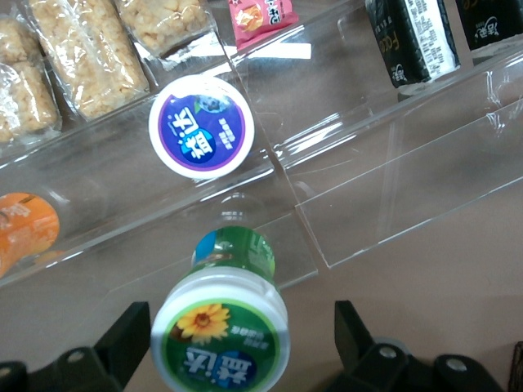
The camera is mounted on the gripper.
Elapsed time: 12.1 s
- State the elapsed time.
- 12.1 s
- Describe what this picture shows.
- A black gripper reaches toward a green container with a white-rimmed lid, near clear plastic trays holding wrapped snacks and other small packaged items.
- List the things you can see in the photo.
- Round-lidded containers, wrapped snacks, clear trays, black gripper fingers
- Looking at the image, how far left or right of the fingertips is the small round green gum bottle near (x=221, y=335), in centimeters?
- left 0.7 centimetres
